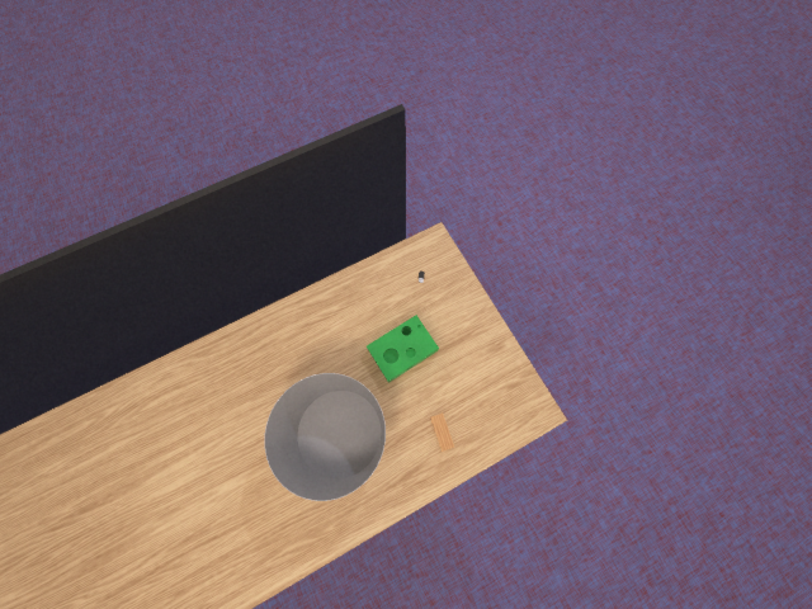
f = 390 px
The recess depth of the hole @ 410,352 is 1.2 centimetres.
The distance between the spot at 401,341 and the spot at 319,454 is 32.8 centimetres.
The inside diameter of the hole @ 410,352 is 2.4 centimetres.
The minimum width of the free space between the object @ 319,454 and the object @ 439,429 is 11.8 centimetres.
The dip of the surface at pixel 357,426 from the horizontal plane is 0 degrees.
